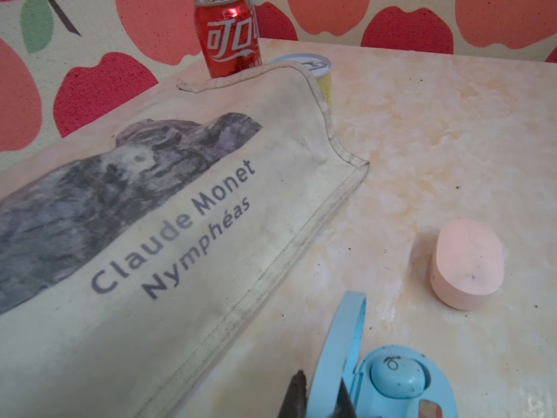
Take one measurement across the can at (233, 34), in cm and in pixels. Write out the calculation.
Actual size ≈ 6.4 cm
Edge pixels: (199, 39), (257, 31)
Apparent size = √((257 - 199)² + (39 - 31)²) = 59 px
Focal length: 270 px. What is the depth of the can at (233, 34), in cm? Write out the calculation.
Distance = focal length × actual size / apparent size = 270 × 6.4 / 59 = 29.3 cm
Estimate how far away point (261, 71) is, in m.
0.264
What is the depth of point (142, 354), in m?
0.135
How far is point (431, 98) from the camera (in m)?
0.365
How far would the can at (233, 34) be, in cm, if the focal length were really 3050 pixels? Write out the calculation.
Distance = focal length × actual size / apparent size = 3050 × 6.4 / 59 = 330.8 cm
